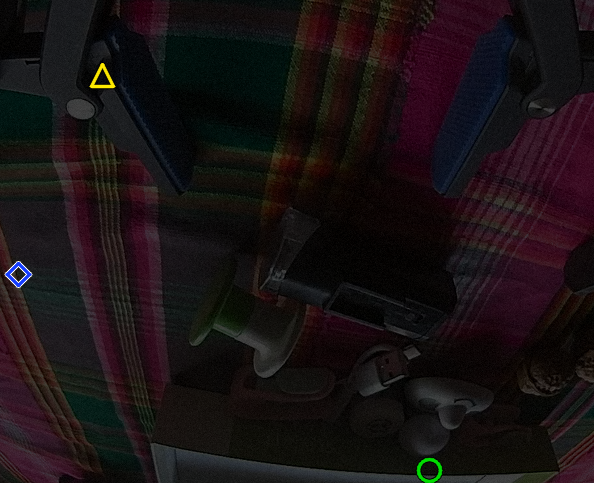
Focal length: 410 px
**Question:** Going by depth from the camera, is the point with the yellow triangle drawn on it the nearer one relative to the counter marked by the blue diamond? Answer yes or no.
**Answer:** yes

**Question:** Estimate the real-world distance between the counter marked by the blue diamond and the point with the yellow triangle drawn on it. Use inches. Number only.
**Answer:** 5.1

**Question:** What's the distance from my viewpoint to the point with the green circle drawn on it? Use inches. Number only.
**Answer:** 6.8

